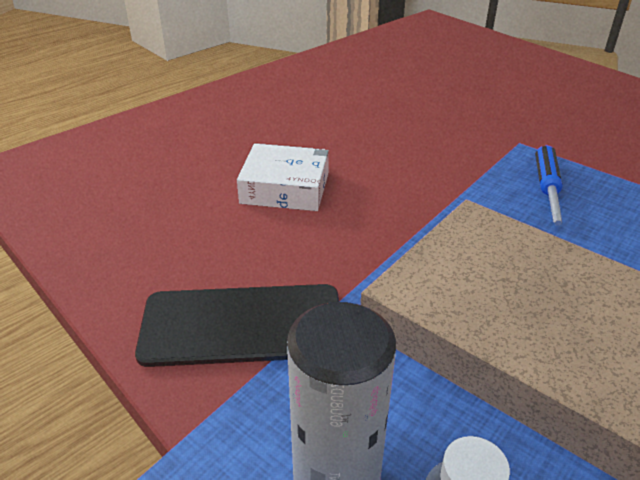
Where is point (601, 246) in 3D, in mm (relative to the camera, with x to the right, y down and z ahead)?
(258, 6, 561)

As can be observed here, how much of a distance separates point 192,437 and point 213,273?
0.16 metres

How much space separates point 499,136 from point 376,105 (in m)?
0.16

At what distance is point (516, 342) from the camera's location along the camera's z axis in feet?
1.37

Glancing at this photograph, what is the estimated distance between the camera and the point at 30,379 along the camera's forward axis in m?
1.50

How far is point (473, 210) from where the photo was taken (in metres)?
0.54

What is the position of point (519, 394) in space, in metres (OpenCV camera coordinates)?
(0.130, 0.101, 0.400)

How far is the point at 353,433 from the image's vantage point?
11.94 inches

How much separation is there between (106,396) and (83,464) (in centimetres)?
17.8

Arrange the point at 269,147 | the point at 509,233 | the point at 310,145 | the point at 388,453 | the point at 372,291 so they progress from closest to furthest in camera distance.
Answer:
the point at 388,453 → the point at 372,291 → the point at 509,233 → the point at 269,147 → the point at 310,145

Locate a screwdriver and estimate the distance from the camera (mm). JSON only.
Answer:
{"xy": [550, 178], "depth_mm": 612}

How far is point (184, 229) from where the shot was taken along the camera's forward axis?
57.9 cm

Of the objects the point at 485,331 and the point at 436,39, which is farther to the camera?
the point at 436,39

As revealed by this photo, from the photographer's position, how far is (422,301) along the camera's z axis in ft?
1.47

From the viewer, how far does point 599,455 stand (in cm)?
38.1

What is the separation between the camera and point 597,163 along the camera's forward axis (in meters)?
0.67

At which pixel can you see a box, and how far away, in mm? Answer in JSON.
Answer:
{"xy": [283, 177], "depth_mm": 596}

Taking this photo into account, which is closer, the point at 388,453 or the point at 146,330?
the point at 388,453

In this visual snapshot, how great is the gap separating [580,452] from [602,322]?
94 millimetres
